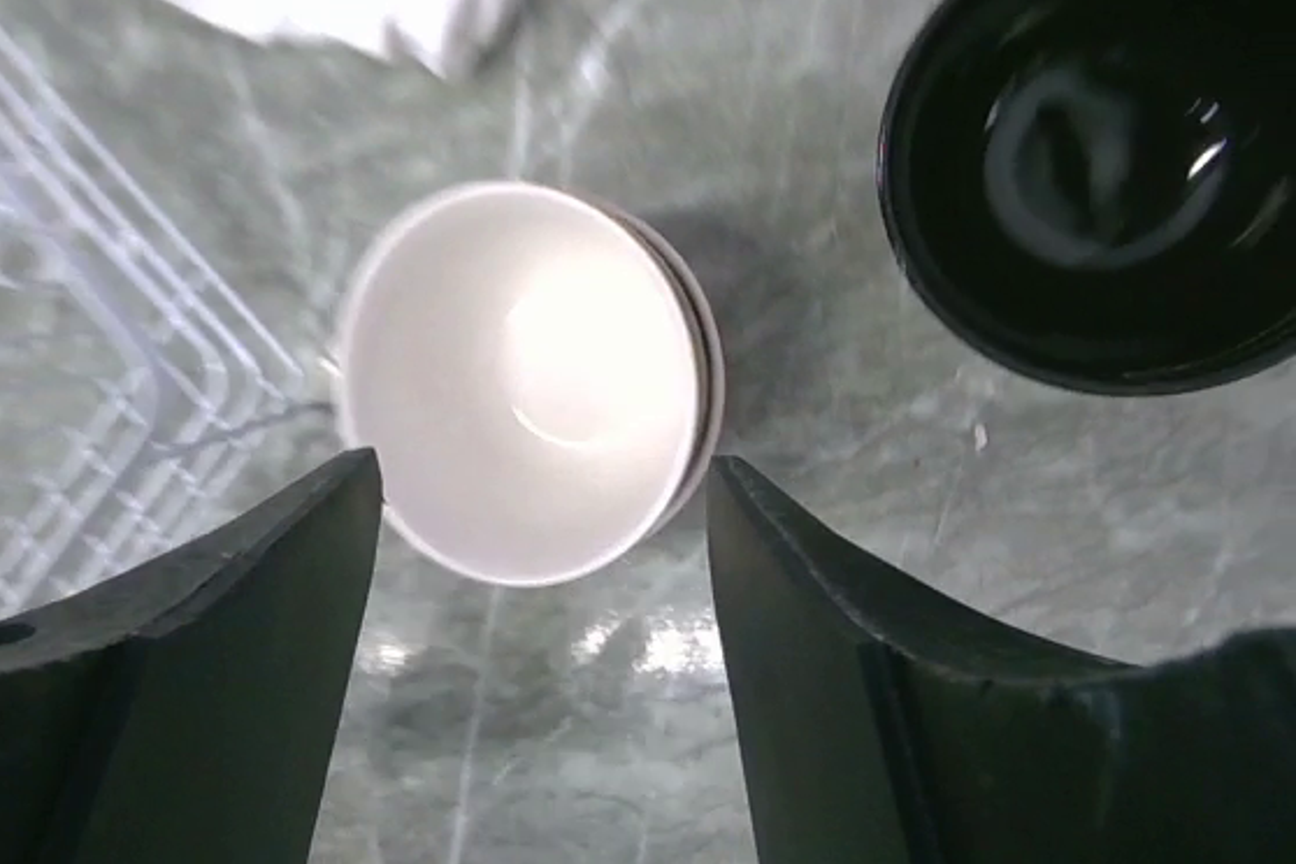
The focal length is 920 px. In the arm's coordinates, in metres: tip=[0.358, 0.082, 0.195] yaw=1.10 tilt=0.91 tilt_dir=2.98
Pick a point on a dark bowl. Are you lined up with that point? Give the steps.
Dark bowl: pixel (1088, 147)
Going straight down, the gripper lands at: (693, 422)
Gap right in the image ~ 0.097 m
Gap up in the image ~ 0.074 m
Image right, in the arm's axes = (cos(yaw), sin(yaw)) = (cos(1.10), sin(1.10)) = (0.454, 0.891)
Image up, in the arm's axes = (-sin(yaw), cos(yaw)) = (-0.891, 0.454)
Move = gap right * image right + gap up * image up = 0.097 * (0.454, 0.891) + 0.074 * (-0.891, 0.454) = (-0.022, 0.120) m
New position = tip + move = (0.358, 0.082) + (-0.022, 0.120) = (0.336, 0.202) m
Distance to move = sqrt((-0.022)**2 + 0.120**2) = 0.122 m
Lined up (within 0.02 m)? 0.122 >= 0.02, so no
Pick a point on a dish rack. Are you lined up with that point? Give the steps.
Dish rack: pixel (45, 389)
Going straight down, the gripper lands at: (693, 422)
Gap right in the image ~ -0.341 m
Gap up in the image ~ -0.002 m
Image right, in the arm's axes = (cos(yaw), sin(yaw)) = (cos(1.10), sin(1.10)) = (0.454, 0.891)
Image up, in the arm's axes = (-sin(yaw), cos(yaw)) = (-0.891, 0.454)
Move = gap right * image right + gap up * image up = -0.341 * (0.454, 0.891) + (-0.002) * (-0.891, 0.454) = (-0.153, -0.305) m
New position = tip + move = (0.358, 0.082) + (-0.153, -0.305) = (0.205, -0.223) m
Distance to move = sqrt((-0.153)**2 + (-0.305)**2) = 0.341 m
Lined up (within 0.02 m)? 0.341 >= 0.02, so no
